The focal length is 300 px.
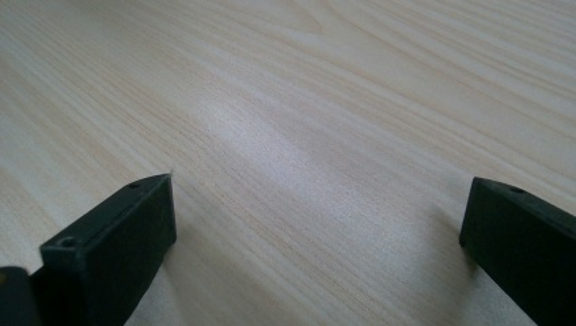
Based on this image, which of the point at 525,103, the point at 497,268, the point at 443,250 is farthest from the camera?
the point at 525,103

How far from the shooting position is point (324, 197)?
0.104 metres

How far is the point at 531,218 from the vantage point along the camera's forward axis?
0.204ft

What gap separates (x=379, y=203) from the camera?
103 millimetres

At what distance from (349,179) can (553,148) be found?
0.080m

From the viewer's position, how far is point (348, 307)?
0.088 metres

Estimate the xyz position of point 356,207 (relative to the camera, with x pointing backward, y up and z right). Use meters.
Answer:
(-0.102, -0.015, 0.024)

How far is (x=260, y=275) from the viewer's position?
0.092 metres

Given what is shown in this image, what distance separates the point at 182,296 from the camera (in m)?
0.089

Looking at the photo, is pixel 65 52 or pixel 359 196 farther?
pixel 65 52

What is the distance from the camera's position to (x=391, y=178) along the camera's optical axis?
10.7cm

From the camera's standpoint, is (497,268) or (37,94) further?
(37,94)

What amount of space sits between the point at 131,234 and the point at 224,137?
5.8cm

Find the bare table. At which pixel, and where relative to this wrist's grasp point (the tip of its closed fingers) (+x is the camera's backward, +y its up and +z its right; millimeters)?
(306, 102), offset (-10, 32, -1)

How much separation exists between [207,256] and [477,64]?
5.48 inches

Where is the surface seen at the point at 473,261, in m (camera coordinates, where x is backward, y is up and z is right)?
(-0.094, -0.032, 0.059)

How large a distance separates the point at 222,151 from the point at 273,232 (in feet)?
0.121

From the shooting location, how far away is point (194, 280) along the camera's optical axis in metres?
0.091
